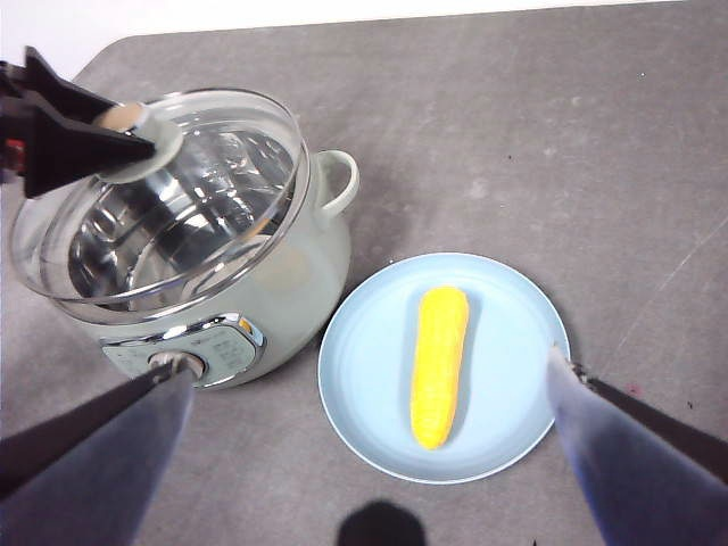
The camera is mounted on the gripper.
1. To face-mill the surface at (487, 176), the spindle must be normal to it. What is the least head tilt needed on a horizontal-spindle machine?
Approx. 90 deg.
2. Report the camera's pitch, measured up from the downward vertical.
Approx. 39 deg.
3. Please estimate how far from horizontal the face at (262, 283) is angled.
Approx. 81 deg.
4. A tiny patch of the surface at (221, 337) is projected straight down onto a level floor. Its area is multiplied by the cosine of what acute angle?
Approx. 82 deg.
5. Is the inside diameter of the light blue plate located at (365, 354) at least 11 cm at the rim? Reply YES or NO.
YES.
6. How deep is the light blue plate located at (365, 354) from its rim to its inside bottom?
Approx. 2 cm.
